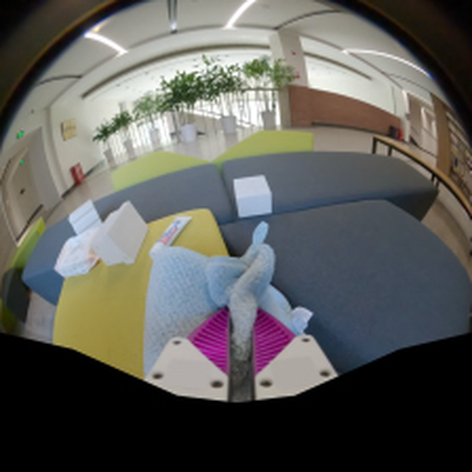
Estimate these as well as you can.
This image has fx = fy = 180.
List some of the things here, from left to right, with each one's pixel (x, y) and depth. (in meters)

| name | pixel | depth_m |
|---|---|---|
| white box | [85, 218] | 0.439 |
| potted green plant | [102, 133] | 4.126 |
| white box | [121, 237] | 0.288 |
| potted green plant | [121, 123] | 4.200 |
| potted green plant | [146, 110] | 4.305 |
| lime green ottoman | [152, 165] | 1.007 |
| potted green plant | [184, 91] | 2.722 |
| potted green plant | [222, 85] | 2.865 |
| white box | [251, 194] | 0.415 |
| lime green ottoman | [264, 142] | 1.051 |

